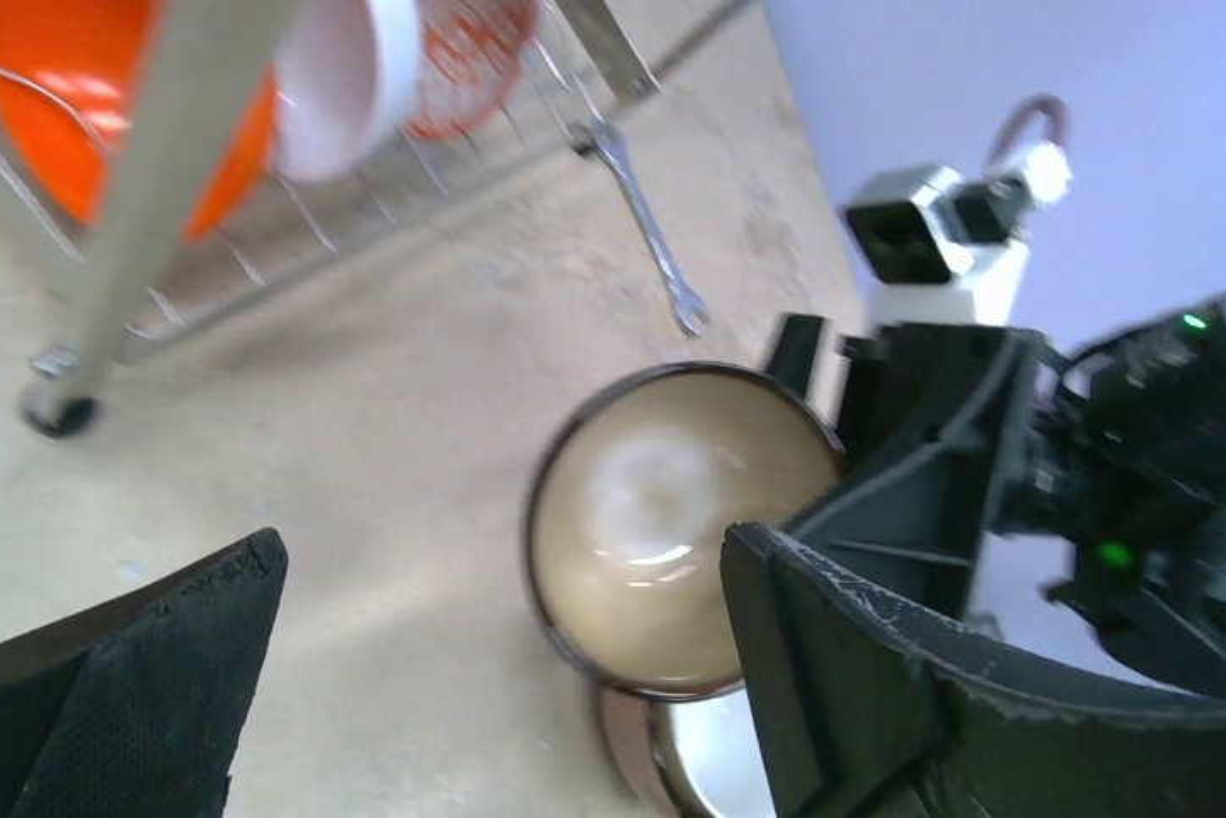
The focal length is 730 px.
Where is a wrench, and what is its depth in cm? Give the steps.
Location: (595, 137)
Edges: (590, 125), (705, 323)
Apparent size = sqrt((705 - 590)^2 + (323 - 125)^2) = 229 px
Actual size ≈ 17.0 cm
Depth = focal length * actual size / apparent size = 730 * 17.0 / 229 = 54.2 cm
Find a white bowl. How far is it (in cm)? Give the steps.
Location: (349, 46)
Edges: (280, 92), (416, 92)
Apparent size = 416 - 280 = 136 px
Actual size ≈ 5.1 cm
Depth = focal length * actual size / apparent size = 730 * 5.1 / 136 = 27.4 cm
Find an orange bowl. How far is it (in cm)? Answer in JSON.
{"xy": [68, 43], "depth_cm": 25.6}
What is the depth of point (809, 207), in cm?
74.2
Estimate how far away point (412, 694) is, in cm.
33.5
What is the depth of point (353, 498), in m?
0.343
